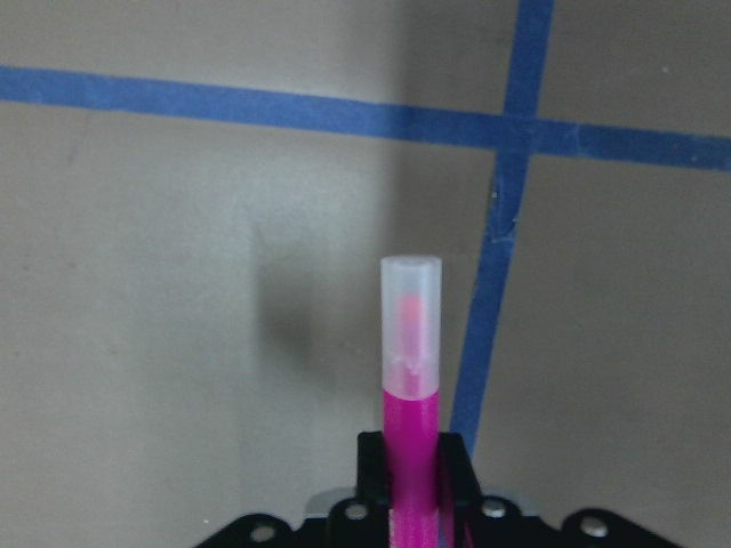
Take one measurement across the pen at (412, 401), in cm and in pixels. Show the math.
True size: about 1.5 cm
Edge pixels: (384, 401), (438, 401)
Size in the image = 438 - 384 = 54 px
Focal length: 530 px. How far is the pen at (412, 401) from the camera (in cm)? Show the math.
Depth = focal length * true size / size in the image = 530 * 1.5 / 54 = 14.7 cm
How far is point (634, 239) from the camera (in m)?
0.167
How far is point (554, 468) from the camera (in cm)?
18.8
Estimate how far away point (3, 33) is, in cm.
15.1
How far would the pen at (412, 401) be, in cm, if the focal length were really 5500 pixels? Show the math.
Depth = focal length * true size / size in the image = 5500 * 1.5 / 54 = 152.8 cm
